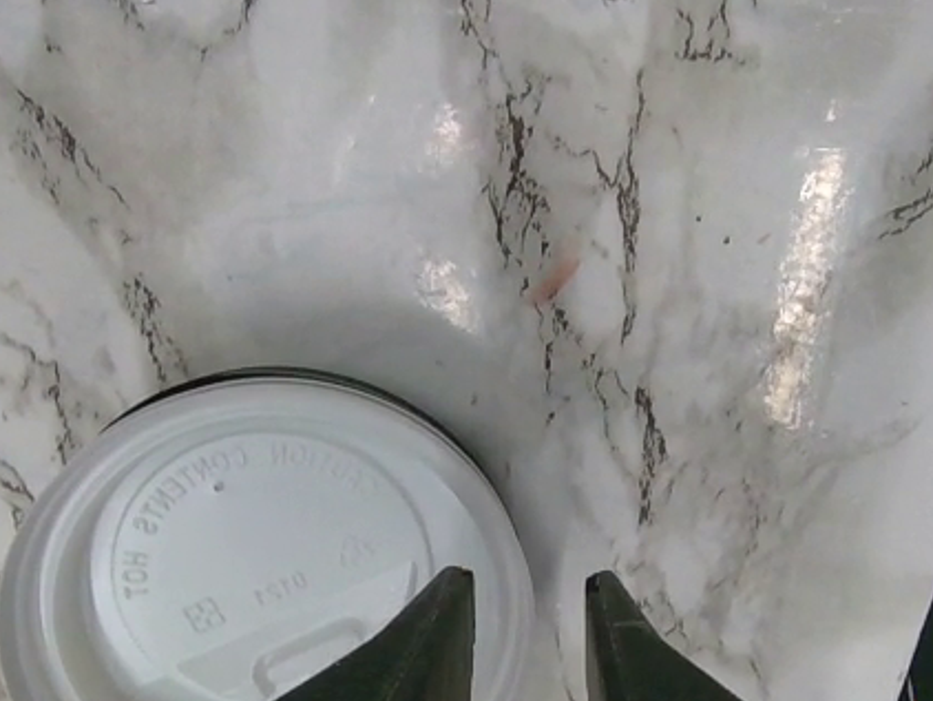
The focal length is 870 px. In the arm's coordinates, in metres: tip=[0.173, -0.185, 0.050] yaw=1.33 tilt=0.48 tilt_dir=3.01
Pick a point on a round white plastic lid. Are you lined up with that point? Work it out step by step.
Round white plastic lid: at (253, 522)
Where the gripper would land: (545, 502)
Error right in the picture: about -0.053 m
Error up in the picture: about 0.006 m (measured in the arm's xy plane; from this camera angle, the point appears below the landing spot)
Picture right, in the arm's axes = (cos(yaw), sin(yaw)) = (cos(1.33), sin(1.33)) = (0.238, 0.971)
Picture up, in the arm's axes = (-sin(yaw), cos(yaw)) = (-0.971, 0.238)
Move = error right * picture right + error up * picture up = -0.053 * (0.238, 0.971) + 0.006 * (-0.971, 0.238) = (-0.018, -0.050) m
Target = tip + move = (0.173, -0.185) + (-0.018, -0.050) = (0.155, -0.235) m
Distance to move = sqrt((-0.018)^2 + (-0.050)^2) = 0.053 m
Lined up (within 0.02 m)? 0.053 >= 0.02, so no
